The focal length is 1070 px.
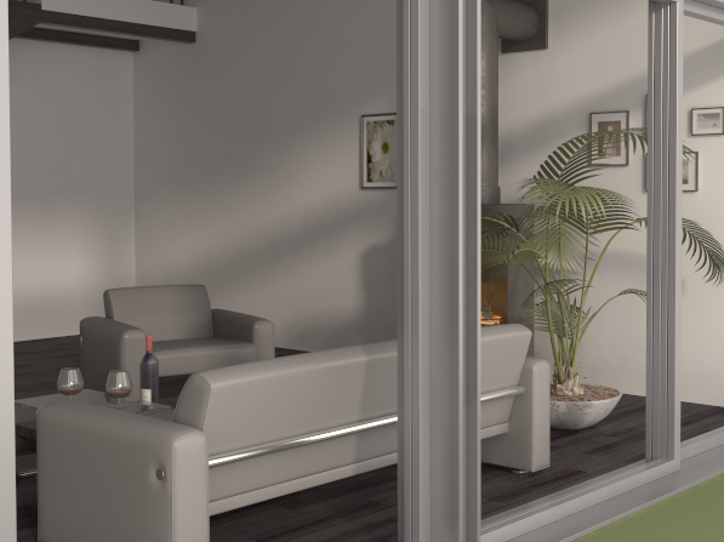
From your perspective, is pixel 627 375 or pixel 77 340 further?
pixel 77 340

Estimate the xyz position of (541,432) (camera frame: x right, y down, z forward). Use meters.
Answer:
(0.82, 0.74, 4.89)

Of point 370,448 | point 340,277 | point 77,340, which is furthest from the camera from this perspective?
point 77,340

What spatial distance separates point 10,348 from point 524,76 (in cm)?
538

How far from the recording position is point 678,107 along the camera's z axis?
4.75 meters

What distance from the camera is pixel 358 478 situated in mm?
4962

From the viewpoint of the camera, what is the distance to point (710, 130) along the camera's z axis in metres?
6.37

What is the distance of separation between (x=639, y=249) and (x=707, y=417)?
1.21 meters

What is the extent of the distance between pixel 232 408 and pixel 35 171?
6886 millimetres

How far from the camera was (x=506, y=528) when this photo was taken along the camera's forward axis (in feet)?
12.9

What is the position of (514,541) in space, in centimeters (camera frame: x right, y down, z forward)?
(56, 99, 395)

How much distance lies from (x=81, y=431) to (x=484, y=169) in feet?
12.2

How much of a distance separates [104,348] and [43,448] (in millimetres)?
2449

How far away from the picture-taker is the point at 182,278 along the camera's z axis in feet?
33.4

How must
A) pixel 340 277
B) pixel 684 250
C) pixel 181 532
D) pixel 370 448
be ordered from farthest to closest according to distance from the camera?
pixel 340 277
pixel 684 250
pixel 370 448
pixel 181 532

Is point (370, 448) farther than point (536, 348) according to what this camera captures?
No

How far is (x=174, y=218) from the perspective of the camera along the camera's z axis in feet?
33.6

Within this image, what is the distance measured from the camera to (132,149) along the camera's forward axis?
10.6m

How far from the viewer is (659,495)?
4493mm

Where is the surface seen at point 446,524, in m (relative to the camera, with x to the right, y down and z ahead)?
(0.29, 0.87, 3.70)

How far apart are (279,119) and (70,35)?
2290 millimetres

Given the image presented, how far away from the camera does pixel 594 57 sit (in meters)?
6.93

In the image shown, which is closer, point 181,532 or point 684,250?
point 181,532
